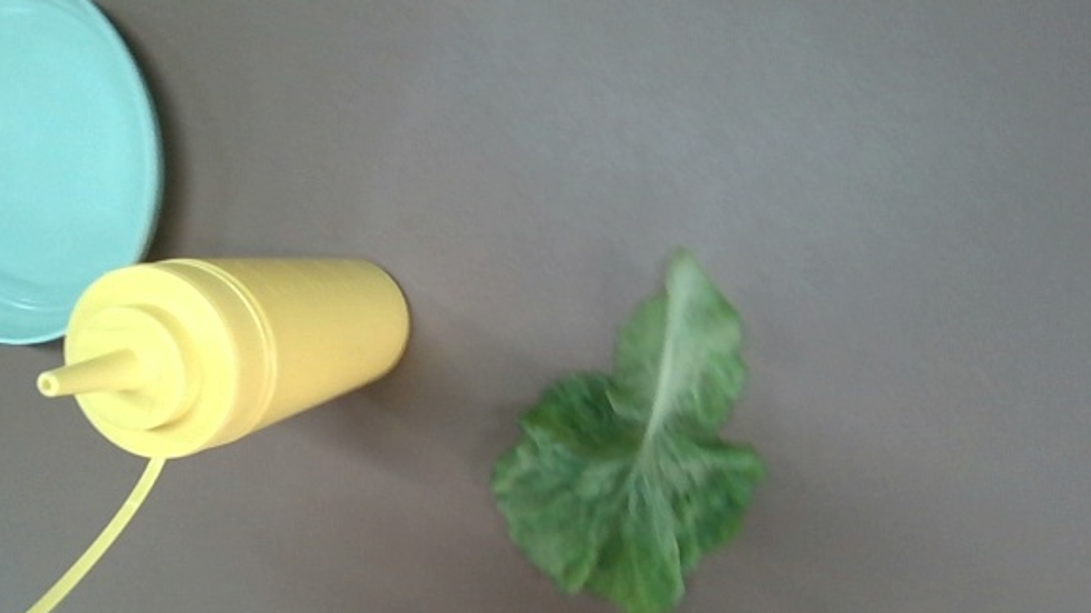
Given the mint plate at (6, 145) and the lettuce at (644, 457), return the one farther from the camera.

the mint plate

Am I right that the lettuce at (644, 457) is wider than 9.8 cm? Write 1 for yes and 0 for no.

1

